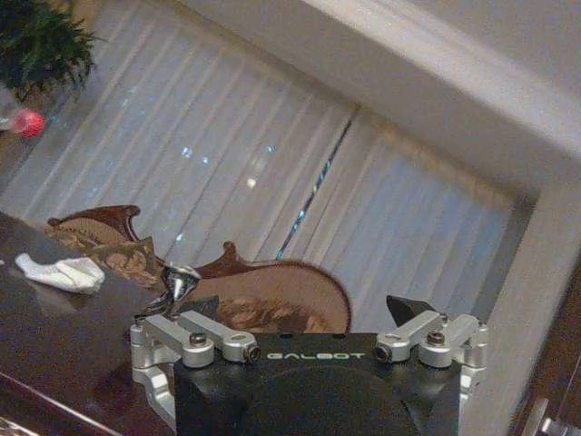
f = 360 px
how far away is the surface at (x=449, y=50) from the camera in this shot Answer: Roughly 191 centimeters from the viewpoint.
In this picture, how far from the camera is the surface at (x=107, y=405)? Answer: Its depth is about 30 centimeters.
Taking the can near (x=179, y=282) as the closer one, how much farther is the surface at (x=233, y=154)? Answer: The surface at (x=233, y=154) is 221 centimeters farther back.
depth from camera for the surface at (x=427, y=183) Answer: The camera is 284 centimeters from the surface at (x=427, y=183).
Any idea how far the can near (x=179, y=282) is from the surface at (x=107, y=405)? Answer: 18 centimeters
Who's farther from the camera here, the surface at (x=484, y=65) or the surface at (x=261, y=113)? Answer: The surface at (x=261, y=113) is the farther one.
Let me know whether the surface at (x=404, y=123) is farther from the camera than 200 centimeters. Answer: Yep.
